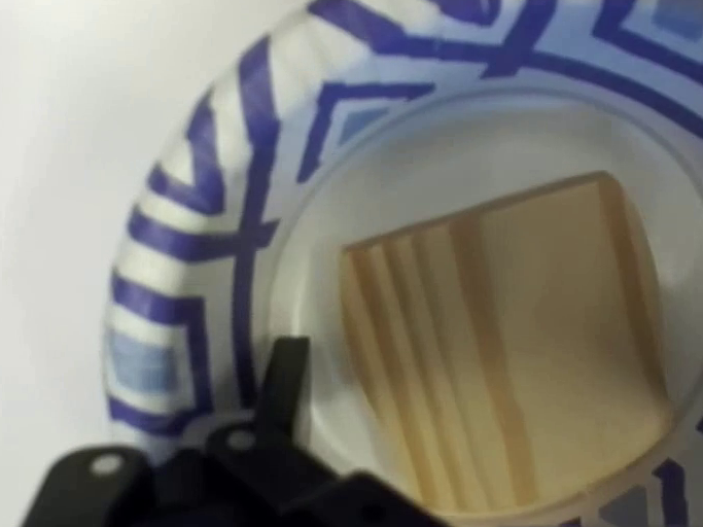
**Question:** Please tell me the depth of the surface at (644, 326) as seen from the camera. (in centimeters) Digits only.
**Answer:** 15.3

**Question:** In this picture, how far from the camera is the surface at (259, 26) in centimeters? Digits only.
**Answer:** 14.0

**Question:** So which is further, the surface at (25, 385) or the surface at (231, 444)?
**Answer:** surface at (25, 385)

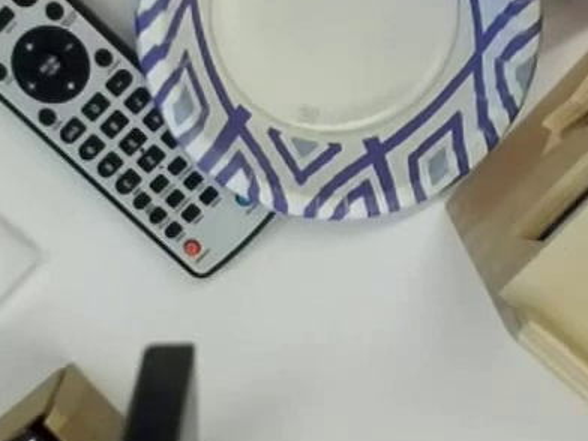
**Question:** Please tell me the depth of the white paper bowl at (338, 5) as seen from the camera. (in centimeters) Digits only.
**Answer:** 43.1

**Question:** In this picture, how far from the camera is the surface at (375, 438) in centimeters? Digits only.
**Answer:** 49.0

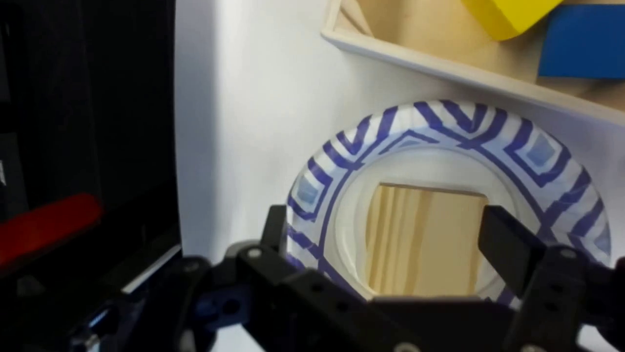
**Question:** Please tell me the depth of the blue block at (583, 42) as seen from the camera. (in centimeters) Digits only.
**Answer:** 14.7

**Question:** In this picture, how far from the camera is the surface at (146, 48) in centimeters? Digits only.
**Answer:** 89.1

